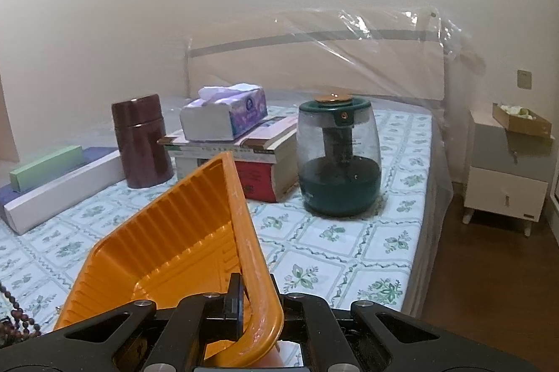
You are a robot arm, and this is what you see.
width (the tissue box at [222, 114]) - 3.4 inches
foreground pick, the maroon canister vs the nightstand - The maroon canister
